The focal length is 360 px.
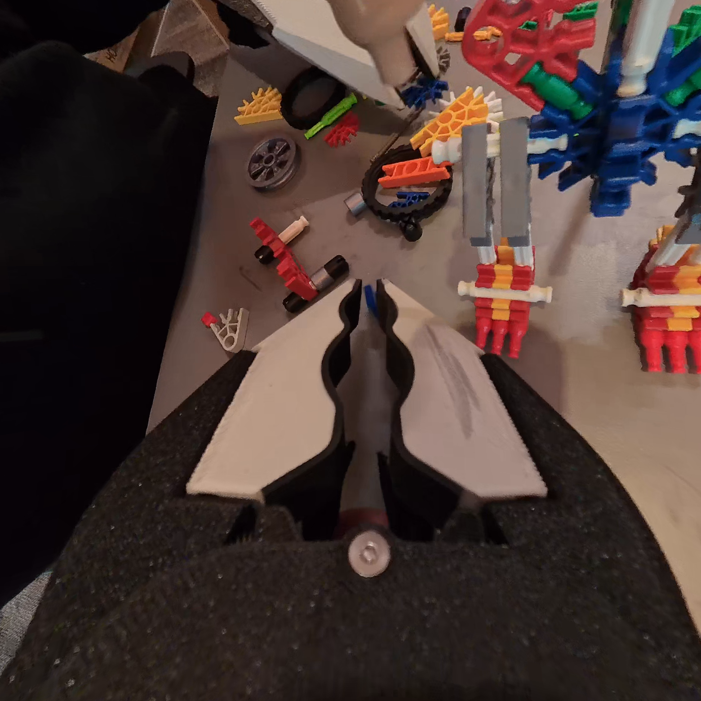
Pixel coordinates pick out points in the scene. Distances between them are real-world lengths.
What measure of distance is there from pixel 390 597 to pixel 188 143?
0.286m

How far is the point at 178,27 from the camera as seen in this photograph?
1.875 m

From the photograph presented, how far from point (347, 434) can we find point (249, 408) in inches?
3.37

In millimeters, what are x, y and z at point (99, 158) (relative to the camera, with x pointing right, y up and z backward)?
(-134, 103, -195)

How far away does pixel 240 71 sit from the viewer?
0.263 metres

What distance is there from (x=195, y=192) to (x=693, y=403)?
28.3cm

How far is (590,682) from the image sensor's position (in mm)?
42

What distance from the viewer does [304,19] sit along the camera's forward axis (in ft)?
0.466

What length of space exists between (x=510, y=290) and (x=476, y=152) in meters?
0.054

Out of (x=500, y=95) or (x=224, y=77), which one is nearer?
(x=500, y=95)

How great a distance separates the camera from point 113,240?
0.643ft

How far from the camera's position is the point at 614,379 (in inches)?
4.83

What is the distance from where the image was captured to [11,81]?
6.85 inches

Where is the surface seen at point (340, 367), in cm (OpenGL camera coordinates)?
(-0.3, -0.5, -10.8)

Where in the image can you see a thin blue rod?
(370, 302)

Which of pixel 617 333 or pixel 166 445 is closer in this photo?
pixel 166 445

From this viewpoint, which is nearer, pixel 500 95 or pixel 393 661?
pixel 393 661

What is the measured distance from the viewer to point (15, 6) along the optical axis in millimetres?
250
